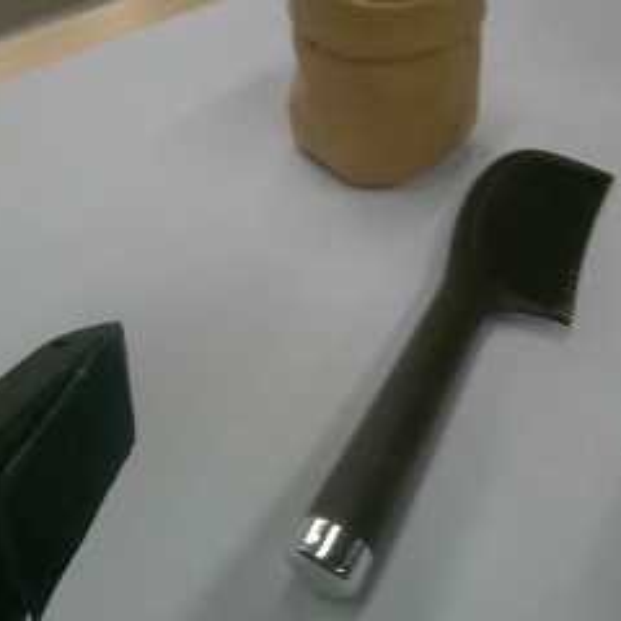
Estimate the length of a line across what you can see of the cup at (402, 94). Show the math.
True size ≈ 7.9 cm
Edges: (291, 94), (477, 94)
Size in pixels = 477 - 291 = 186 px
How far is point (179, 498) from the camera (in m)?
0.156
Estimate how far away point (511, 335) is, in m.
0.196
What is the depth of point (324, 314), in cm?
20.0
